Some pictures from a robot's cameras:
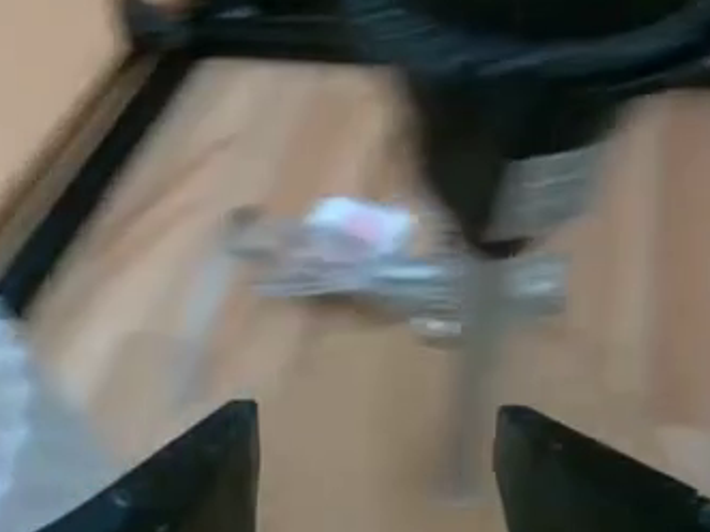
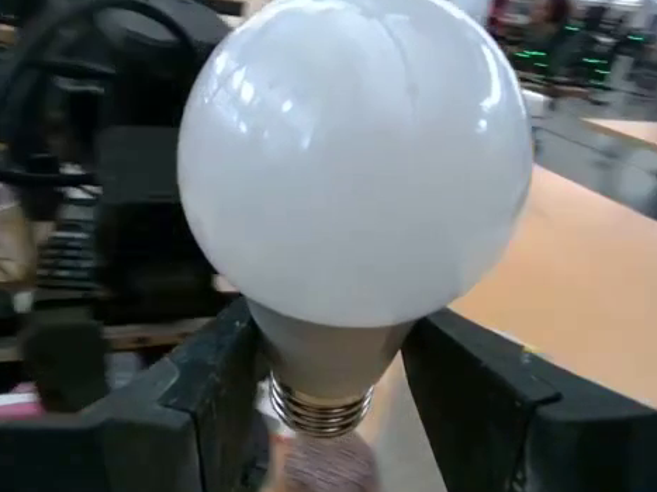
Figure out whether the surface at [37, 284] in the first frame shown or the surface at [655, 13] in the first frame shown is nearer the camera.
surface at [655, 13] in the first frame shown

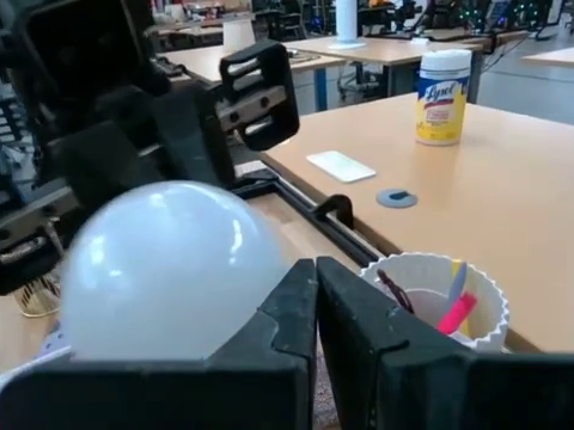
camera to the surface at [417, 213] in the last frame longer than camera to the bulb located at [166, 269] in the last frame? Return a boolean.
True

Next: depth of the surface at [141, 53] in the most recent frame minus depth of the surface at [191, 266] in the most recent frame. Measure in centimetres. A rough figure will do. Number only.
8

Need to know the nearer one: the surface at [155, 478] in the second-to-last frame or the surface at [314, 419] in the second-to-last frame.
surface at [155, 478] in the second-to-last frame

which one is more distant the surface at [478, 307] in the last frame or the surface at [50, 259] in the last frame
surface at [478, 307] in the last frame

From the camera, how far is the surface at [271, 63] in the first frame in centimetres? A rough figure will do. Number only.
46

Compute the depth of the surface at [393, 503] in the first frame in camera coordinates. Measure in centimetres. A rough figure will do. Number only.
26

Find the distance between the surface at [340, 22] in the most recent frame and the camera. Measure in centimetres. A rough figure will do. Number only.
277

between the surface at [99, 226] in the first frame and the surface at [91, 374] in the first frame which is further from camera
surface at [99, 226] in the first frame

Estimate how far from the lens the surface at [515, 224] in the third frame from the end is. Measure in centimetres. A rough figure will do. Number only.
11

